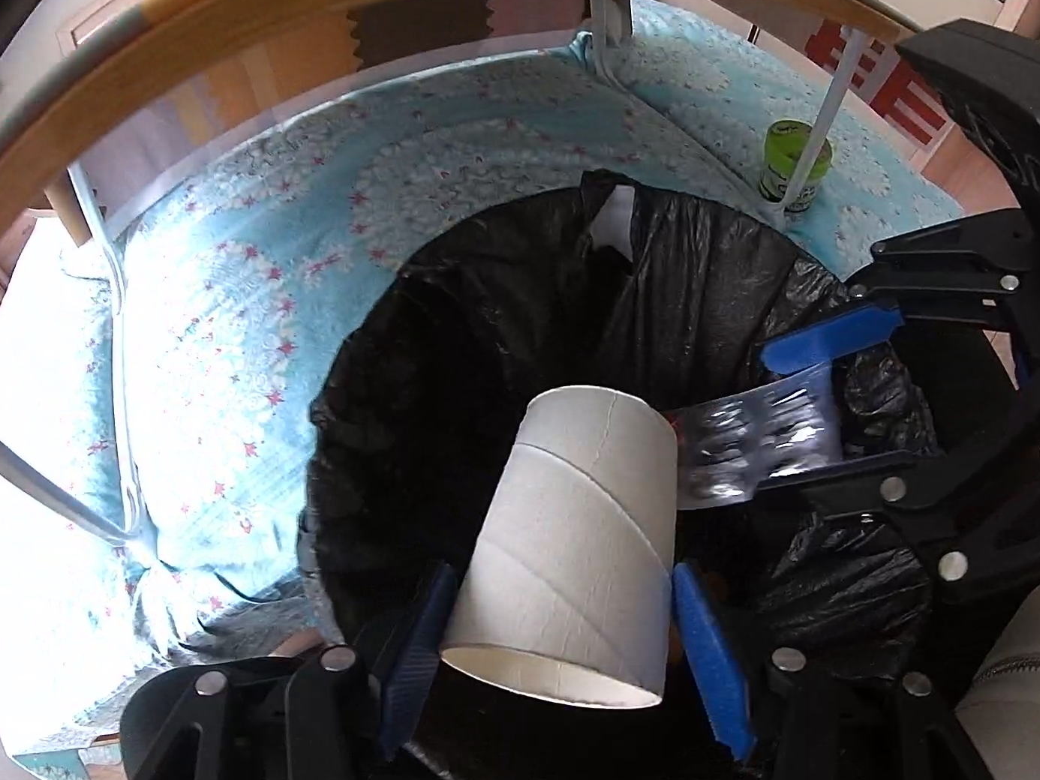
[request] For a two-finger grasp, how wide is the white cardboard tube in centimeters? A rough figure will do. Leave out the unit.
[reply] 5
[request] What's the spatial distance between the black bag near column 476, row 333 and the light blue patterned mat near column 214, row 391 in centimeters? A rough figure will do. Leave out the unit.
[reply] 26
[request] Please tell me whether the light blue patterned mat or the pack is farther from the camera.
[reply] light blue patterned mat
